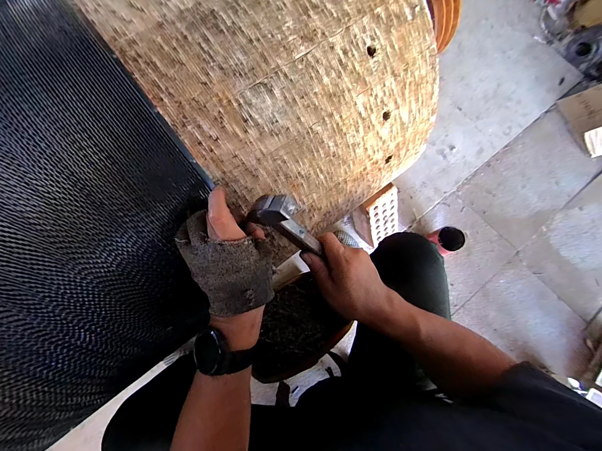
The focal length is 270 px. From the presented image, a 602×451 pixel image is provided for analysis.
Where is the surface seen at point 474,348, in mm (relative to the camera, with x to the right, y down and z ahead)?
(226, 161, 355)

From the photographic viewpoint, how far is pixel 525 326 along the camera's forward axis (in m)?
0.882

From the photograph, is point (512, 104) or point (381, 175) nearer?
point (381, 175)

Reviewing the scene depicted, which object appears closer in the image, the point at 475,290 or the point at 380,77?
the point at 380,77

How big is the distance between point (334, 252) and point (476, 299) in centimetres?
81.6

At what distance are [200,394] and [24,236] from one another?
9.52 inches

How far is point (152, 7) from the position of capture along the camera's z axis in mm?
300

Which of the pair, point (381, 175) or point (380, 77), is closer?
point (380, 77)

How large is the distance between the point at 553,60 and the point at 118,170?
1.594m

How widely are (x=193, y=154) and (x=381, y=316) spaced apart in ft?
0.993

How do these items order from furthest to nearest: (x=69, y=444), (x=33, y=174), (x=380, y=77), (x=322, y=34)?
(x=69, y=444)
(x=380, y=77)
(x=322, y=34)
(x=33, y=174)

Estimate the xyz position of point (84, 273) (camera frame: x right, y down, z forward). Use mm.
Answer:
(-241, 53, 304)

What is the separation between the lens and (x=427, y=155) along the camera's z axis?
3.336ft

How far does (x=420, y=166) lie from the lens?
1.007 meters

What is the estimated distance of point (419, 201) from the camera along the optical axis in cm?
100.2

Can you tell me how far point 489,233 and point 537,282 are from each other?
20.7cm

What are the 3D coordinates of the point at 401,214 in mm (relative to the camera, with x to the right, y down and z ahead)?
(357, -37, 970)

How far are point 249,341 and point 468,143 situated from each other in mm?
1092

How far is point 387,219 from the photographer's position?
0.833 metres

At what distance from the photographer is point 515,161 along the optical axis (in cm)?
101.7

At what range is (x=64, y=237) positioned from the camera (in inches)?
11.28

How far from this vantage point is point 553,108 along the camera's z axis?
104.6cm

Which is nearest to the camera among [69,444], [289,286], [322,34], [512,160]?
[322,34]
